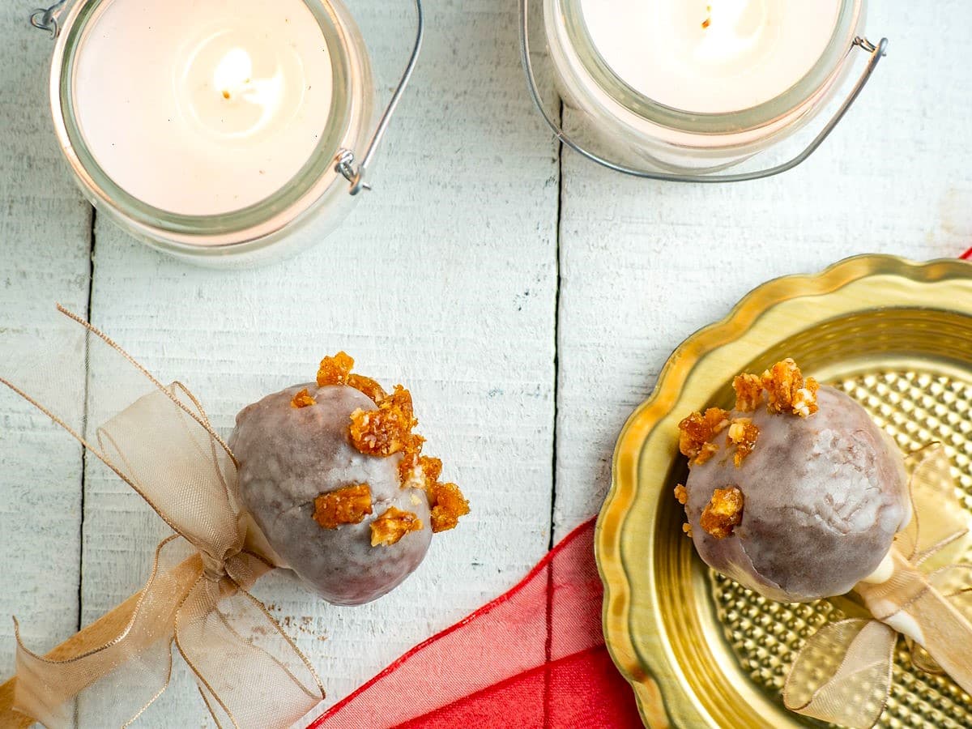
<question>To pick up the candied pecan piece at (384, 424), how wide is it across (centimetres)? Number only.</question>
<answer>1.2</answer>
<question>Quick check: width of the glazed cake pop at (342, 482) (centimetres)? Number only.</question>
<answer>4.7</answer>
